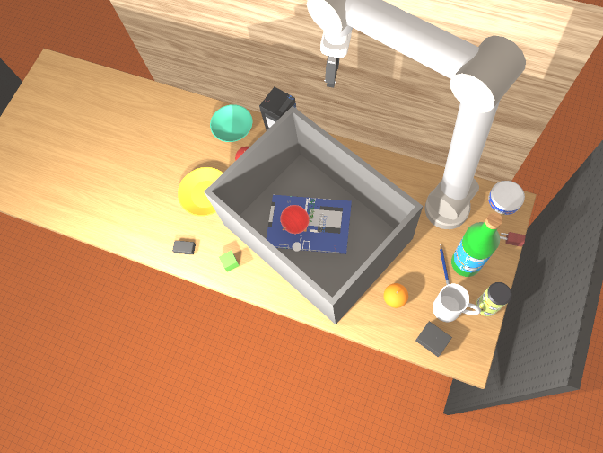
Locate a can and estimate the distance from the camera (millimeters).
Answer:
(493,298), 1229 millimeters

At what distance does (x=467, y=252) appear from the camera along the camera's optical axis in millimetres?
1243

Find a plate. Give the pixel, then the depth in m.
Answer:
(195, 190), 1.532 m

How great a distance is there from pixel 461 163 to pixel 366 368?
4.197 feet

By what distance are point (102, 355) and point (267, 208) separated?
126.0cm

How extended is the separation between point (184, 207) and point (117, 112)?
0.393m

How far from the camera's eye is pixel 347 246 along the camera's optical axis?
1.438 m

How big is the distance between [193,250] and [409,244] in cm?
56.4

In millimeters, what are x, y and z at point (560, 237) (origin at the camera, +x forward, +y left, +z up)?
(1246, -585, -25)

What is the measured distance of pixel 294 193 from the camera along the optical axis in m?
1.503

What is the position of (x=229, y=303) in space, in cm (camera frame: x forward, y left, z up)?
(236.3, 30.7, -32.6)

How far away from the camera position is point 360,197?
145.0cm

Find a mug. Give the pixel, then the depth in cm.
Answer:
(453, 302), 136.3 cm

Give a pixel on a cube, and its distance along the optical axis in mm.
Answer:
(229, 261), 1418 mm

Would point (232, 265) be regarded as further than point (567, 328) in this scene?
Yes

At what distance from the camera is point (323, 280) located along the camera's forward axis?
141.2cm

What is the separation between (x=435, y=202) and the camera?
1350mm

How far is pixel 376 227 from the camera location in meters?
1.449

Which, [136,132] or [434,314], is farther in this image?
[136,132]

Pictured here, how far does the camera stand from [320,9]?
3.397 ft

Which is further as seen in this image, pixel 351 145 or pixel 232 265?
pixel 351 145
